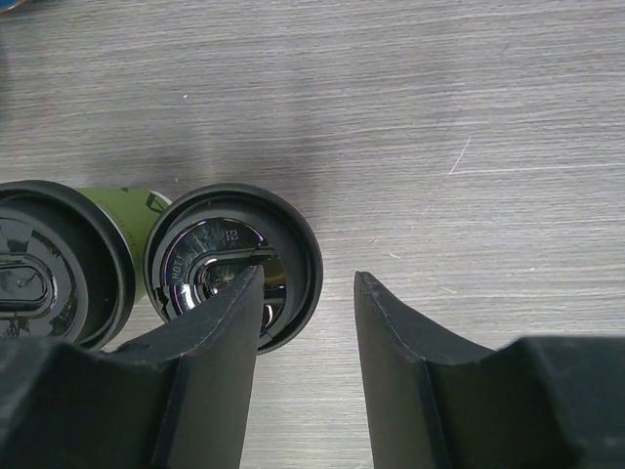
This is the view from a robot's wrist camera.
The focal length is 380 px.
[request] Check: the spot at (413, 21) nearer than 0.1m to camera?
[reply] No.
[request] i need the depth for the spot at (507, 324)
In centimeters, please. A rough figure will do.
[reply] 28
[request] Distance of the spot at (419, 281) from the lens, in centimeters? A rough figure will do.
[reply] 28
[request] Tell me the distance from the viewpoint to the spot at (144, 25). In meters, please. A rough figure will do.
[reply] 0.25
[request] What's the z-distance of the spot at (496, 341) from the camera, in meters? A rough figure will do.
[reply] 0.28
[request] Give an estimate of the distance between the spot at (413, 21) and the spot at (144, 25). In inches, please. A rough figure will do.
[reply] 7
